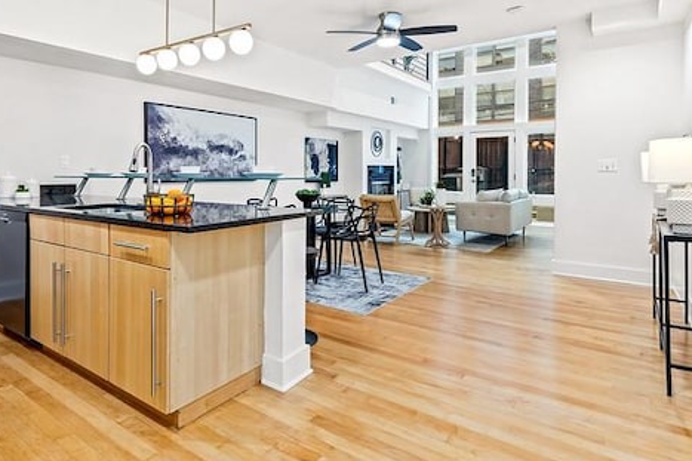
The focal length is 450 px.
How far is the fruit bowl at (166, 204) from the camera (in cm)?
232.8
